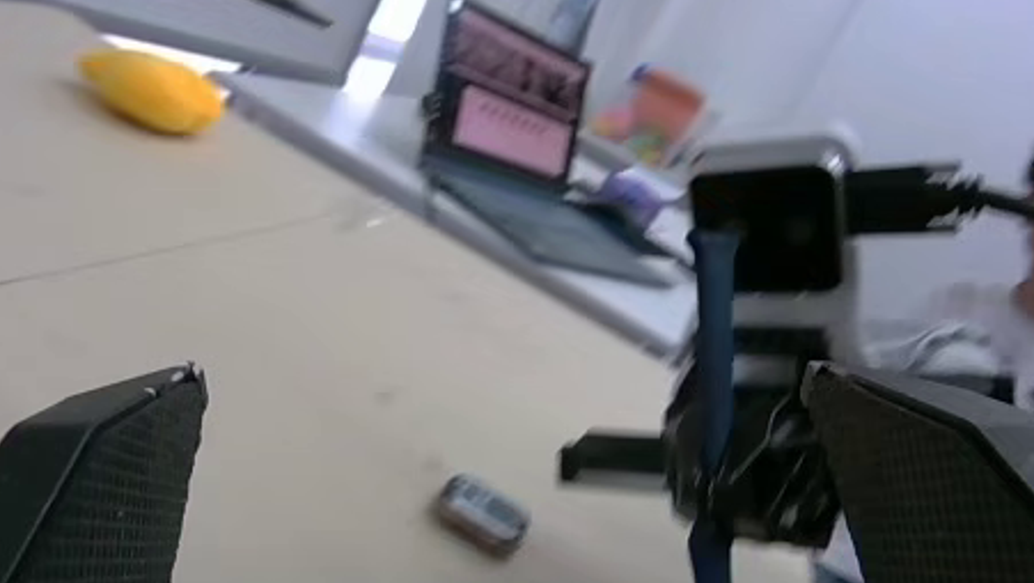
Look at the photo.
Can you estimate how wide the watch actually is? 38 mm.
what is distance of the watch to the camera 365 mm.
